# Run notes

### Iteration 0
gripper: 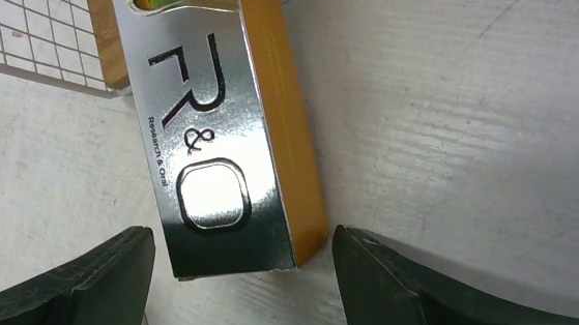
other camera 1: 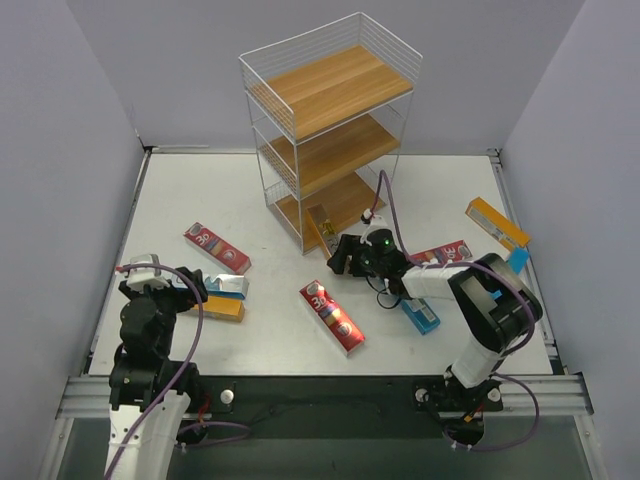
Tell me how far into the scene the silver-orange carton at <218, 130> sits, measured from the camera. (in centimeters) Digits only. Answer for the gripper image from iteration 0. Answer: 12.4

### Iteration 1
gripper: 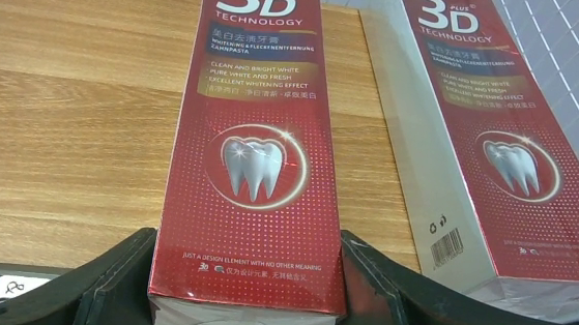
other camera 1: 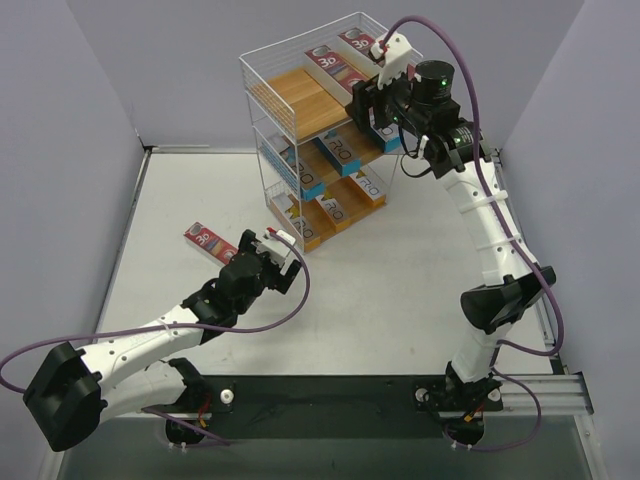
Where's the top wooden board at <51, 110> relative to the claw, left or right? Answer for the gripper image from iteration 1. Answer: left
